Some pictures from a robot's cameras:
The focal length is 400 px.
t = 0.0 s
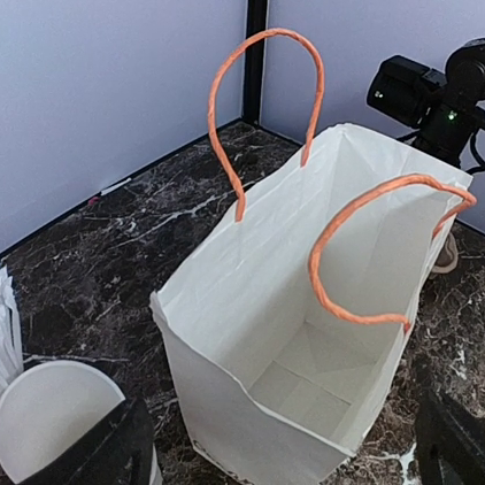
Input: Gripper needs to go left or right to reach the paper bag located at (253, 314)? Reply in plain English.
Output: Left for the paper bag located at (253, 314).
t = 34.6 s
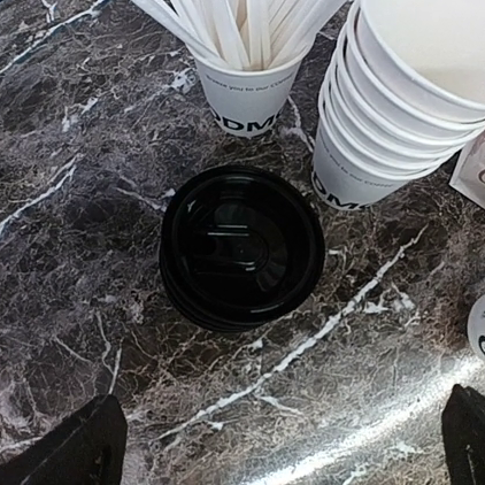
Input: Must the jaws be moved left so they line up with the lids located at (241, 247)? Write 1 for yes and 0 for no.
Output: 1
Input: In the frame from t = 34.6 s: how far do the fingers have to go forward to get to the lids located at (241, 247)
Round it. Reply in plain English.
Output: Approximately 0.13 m.
